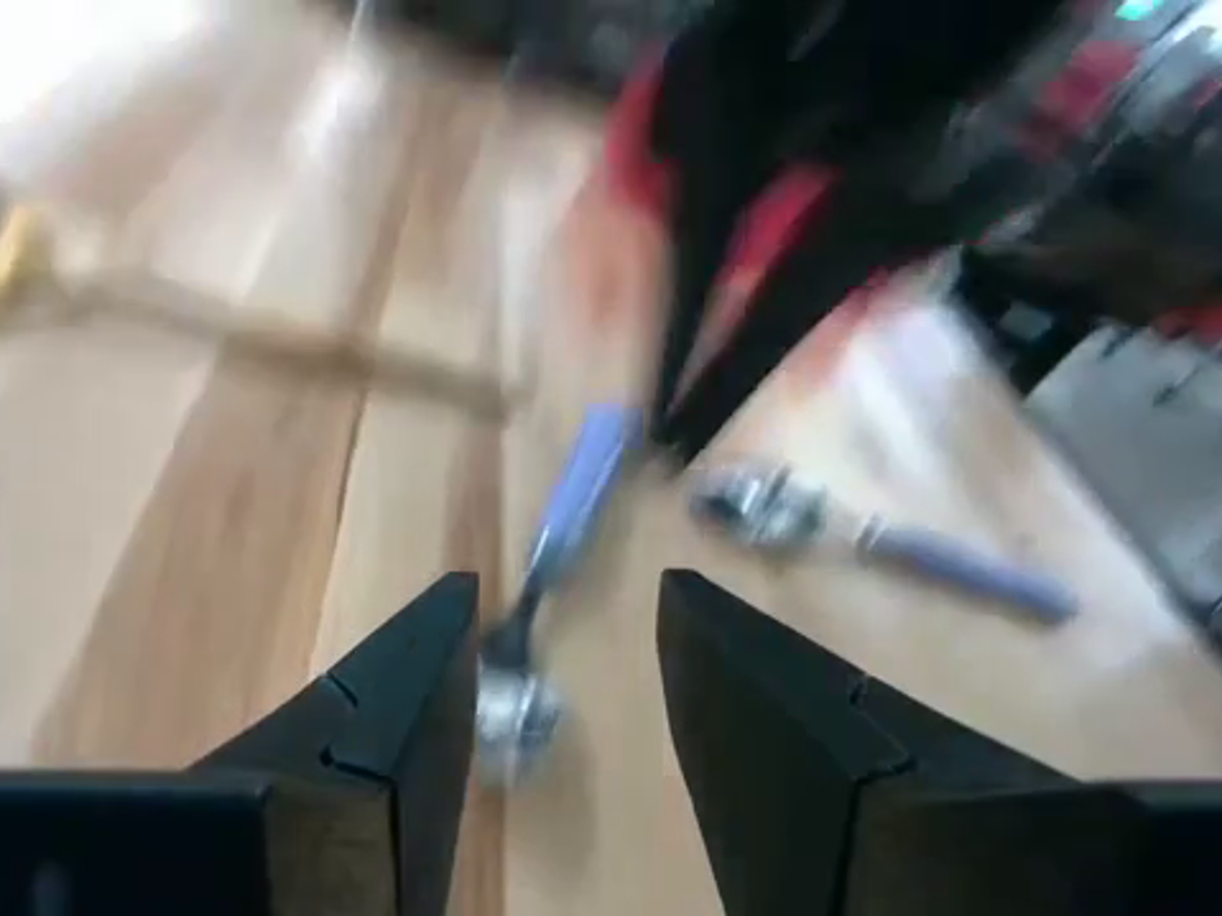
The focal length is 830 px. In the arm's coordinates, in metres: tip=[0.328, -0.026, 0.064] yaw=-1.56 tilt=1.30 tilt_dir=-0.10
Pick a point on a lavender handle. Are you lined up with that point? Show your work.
Lavender handle: pixel (922, 549)
Where the gripper would land, going straight down: (415, 876)
Offset right in the picture ≈ 0.174 m
Offset up in the picture ≈ 0.144 m
Picture right, in the arm's axes = (cos(yaw), sin(yaw)) = (cos(-1.56), sin(-1.56)) = (0.011, -1.000)
Picture up, in the arm's axes = (-sin(yaw), cos(yaw)) = (1.000, 0.011)
Move = offset right × picture right + offset up × picture up = 0.174 × (0.011, -1.000) + 0.144 × (1.000, 0.011) = (0.146, -0.172) m
New position = tip + move = (0.328, -0.026) + (0.146, -0.172) = (0.474, -0.198) m
Length of the move = √(0.146² + (-0.172)²) = 0.226 m
Lined up (within 0.02 m)? 0.226 ≥ 0.02, so no
